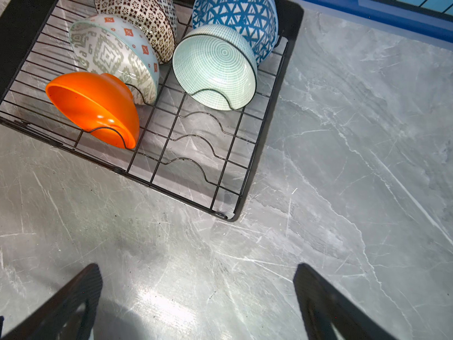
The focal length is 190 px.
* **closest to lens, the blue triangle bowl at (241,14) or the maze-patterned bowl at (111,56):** the blue triangle bowl
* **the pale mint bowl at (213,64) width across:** 10.5 cm
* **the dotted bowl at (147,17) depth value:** 23.2 cm
